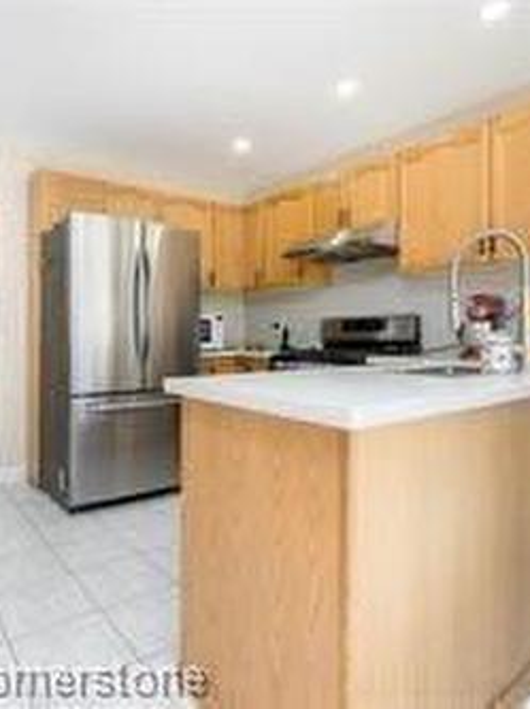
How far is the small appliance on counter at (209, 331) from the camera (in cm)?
533.6
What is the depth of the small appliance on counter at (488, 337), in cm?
221.1
